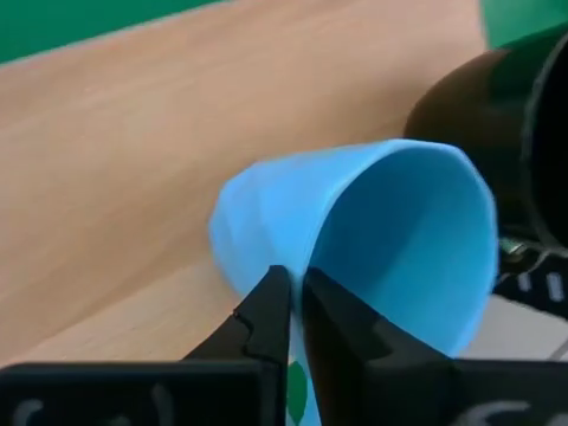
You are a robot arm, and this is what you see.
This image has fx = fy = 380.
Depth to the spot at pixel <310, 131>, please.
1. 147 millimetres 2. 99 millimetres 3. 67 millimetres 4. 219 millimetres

4

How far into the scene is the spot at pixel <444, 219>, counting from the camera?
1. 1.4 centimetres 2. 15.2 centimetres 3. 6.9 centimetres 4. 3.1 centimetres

2

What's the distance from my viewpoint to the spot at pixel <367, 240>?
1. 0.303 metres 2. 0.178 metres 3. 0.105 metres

2

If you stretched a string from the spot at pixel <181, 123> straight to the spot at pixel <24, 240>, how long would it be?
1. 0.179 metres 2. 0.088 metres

2

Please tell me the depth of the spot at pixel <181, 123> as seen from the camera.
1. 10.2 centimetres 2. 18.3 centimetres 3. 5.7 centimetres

2

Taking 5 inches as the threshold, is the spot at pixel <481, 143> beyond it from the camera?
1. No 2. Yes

2

